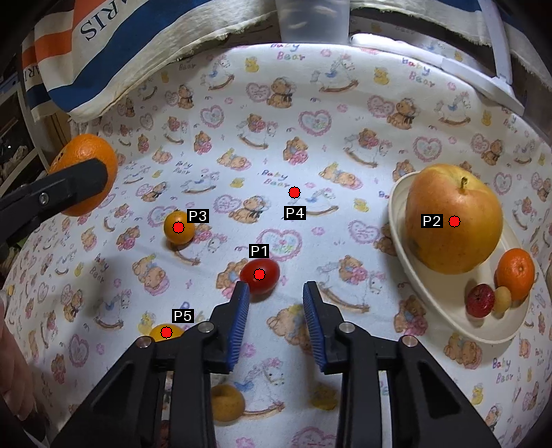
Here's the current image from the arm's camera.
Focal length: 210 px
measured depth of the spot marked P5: 10.3 cm
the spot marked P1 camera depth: 13.2 cm
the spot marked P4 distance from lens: 21.1 cm
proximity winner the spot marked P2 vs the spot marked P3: the spot marked P2
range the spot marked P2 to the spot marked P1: 12.6 cm
